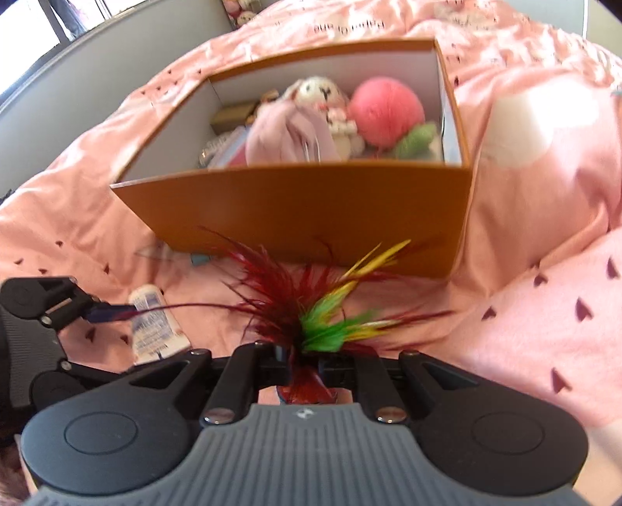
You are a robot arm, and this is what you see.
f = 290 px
Measured from the camera, the spot at [296, 57] is 10.9 inches away.
Measured from the camera, the spot at [507, 309] is 5.3 inches away.
Measured from the camera, the spot at [547, 214] is 5.7 inches away.
Measured from the camera, the spot at [490, 272] is 7.3 inches away.
